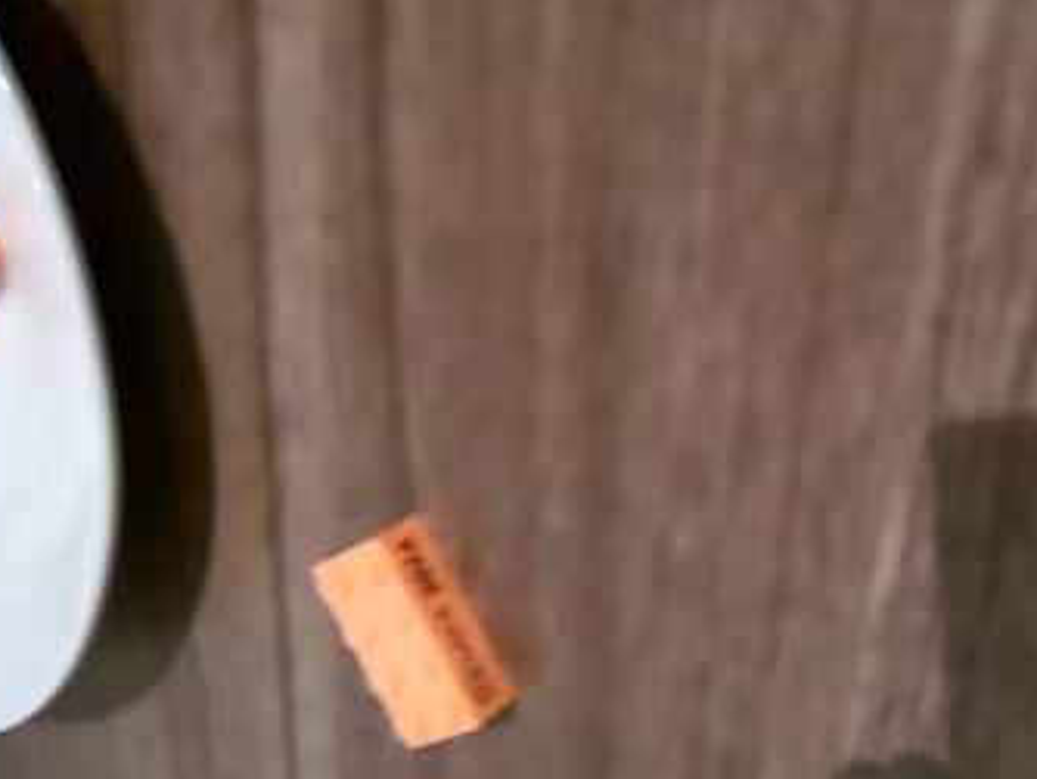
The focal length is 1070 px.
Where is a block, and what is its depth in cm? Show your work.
Position in the image: (395, 600)
Endpoints: (364, 543), (467, 731)
Apparent span = √((467 - 364)² + (731 - 543)²) = 214 px
Actual span ≈ 3.4 cm
Distance from the camera = focal length · actual span / apparent span = 1070 · 3.4 / 214 = 17.0 cm
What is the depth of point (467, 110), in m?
0.15
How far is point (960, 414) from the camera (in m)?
0.13
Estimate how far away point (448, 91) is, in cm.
14.8
